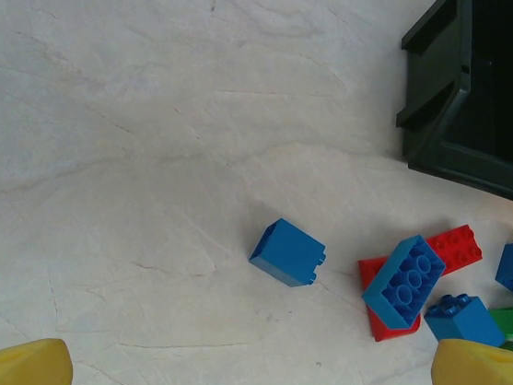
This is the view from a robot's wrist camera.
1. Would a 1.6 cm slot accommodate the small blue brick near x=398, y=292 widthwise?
No.
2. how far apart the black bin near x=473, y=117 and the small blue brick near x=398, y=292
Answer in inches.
8.4 in.
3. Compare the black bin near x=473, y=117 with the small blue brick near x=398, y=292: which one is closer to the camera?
The small blue brick.
